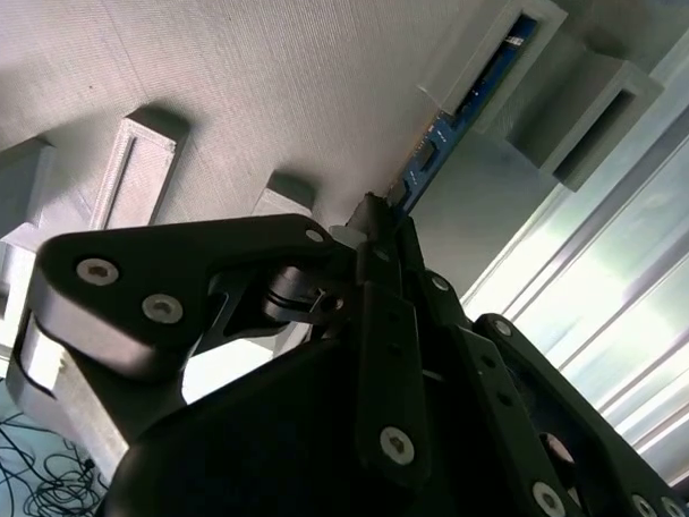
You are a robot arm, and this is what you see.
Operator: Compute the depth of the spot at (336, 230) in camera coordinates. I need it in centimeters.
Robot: 13.4 cm
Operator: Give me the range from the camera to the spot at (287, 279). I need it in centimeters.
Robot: 11.0 cm
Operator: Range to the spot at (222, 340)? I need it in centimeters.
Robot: 10.4 cm
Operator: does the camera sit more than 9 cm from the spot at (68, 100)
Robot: yes
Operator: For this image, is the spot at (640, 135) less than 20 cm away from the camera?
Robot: yes
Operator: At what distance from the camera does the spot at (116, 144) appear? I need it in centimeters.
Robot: 13.8 cm
